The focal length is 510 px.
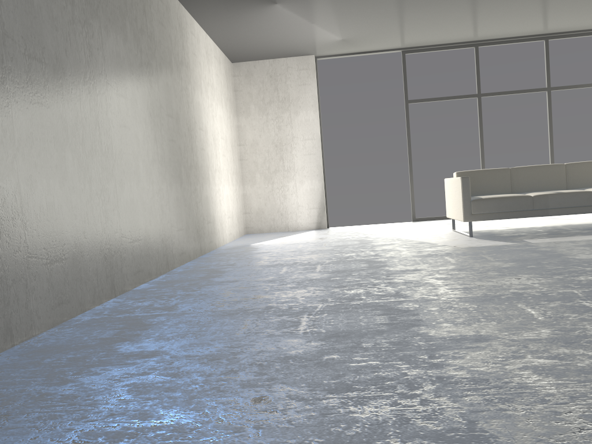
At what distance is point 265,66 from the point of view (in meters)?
7.40

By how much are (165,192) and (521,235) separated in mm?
3287

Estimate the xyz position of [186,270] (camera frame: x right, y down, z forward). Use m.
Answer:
(-0.88, 0.39, 4.13)

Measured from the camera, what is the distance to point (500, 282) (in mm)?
2730

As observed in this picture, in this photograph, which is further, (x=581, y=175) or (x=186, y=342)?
(x=581, y=175)

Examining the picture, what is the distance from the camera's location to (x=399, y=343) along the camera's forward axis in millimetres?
1821

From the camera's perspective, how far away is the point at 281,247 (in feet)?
17.7

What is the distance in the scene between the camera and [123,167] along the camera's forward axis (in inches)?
135

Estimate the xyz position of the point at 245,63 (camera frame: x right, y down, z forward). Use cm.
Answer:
(-72, -230, 742)

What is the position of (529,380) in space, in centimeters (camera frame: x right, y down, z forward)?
(64, 44, 141)

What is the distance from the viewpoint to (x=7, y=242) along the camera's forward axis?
2.19 m

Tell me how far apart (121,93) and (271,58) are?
423 cm

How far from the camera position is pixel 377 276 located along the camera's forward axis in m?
3.21

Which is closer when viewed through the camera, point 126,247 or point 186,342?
point 186,342

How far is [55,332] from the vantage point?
7.80ft

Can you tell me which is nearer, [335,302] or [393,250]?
[335,302]

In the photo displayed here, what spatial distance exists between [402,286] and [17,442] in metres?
2.03

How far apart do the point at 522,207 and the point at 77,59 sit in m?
4.02

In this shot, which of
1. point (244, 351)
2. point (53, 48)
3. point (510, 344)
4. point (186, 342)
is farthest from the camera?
point (53, 48)

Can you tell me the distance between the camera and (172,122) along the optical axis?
4523 mm

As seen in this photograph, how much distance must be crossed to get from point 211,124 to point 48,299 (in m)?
3.79

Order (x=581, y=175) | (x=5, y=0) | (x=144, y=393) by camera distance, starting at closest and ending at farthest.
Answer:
(x=144, y=393)
(x=5, y=0)
(x=581, y=175)

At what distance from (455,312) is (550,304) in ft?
1.34
